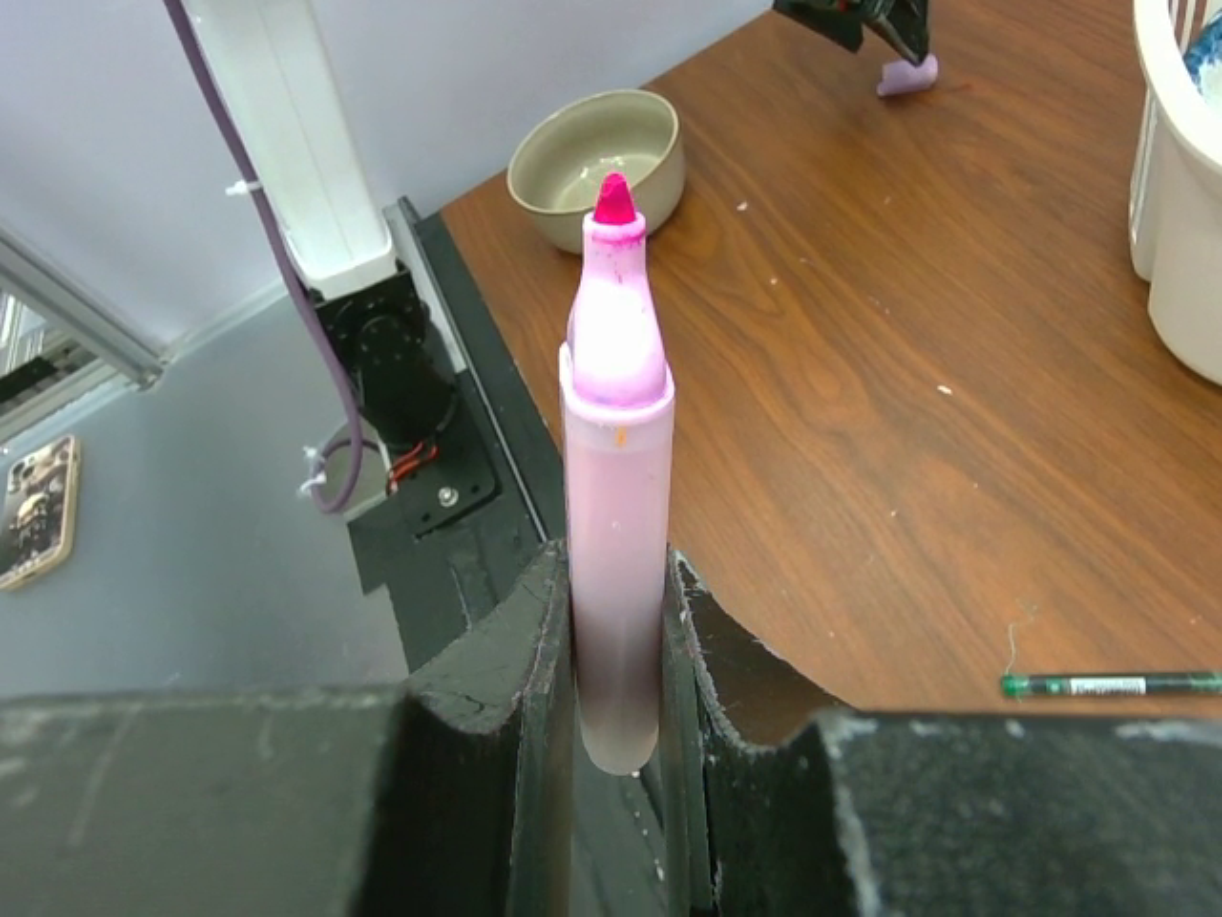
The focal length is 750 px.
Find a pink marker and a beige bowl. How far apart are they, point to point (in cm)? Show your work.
Pink marker: at (617, 386), depth ≈ 9.0 cm
Beige bowl: at (625, 128), depth ≈ 63.0 cm
Difference across the image ≈ 27.7 cm
Depth difference = 63.0 - 9.0 = 54.0 cm
Straight-line distance = √(difference across the image² + depth difference²) = √(27.7² + 54.0²) = 60.7 cm
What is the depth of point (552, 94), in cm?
72.7
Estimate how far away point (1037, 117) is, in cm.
53.3
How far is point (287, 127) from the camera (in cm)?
37.5
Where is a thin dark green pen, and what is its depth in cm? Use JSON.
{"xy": [1127, 682], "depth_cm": 33.8}
